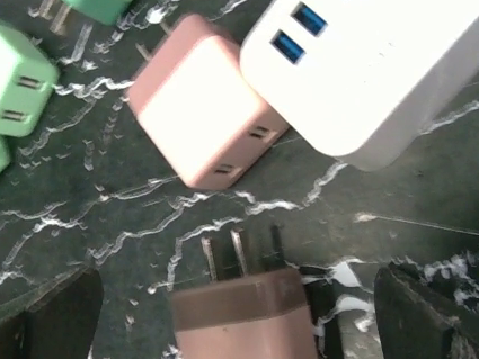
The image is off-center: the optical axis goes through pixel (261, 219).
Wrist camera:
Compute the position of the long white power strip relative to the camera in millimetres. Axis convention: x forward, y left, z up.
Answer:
[123, -32, 51]
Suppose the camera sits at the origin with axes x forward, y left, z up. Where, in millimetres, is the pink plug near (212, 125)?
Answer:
[156, 16, 30]
